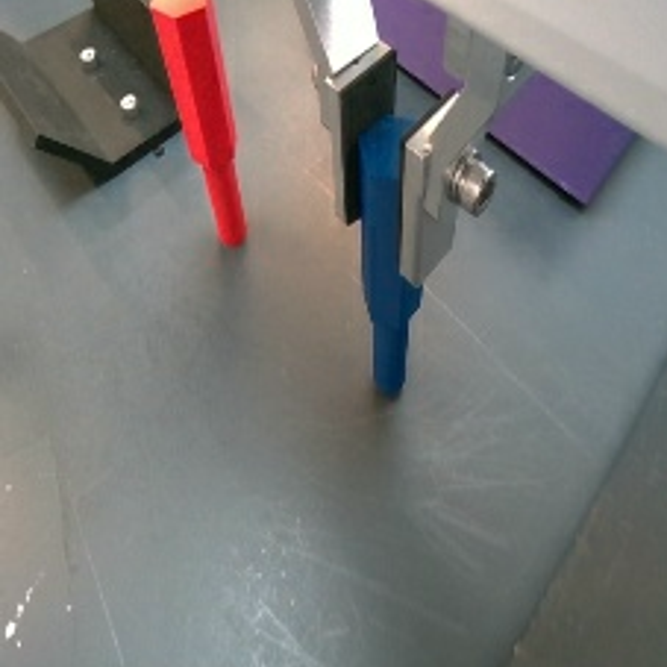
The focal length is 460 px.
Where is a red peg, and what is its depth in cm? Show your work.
Location: (180, 4)
Opposite edges: (181, 114), (231, 106)
Span in the image = √((231 - 181)² + (114 - 106)²) = 51 px
Actual span ≈ 2.0 cm
Depth = focal length × actual span / span in the image = 460 × 2.0 / 51 = 18.0 cm
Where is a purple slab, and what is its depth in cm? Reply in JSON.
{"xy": [556, 133], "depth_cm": 25.3}
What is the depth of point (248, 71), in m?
0.310
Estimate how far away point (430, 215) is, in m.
0.126
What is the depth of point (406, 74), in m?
0.313
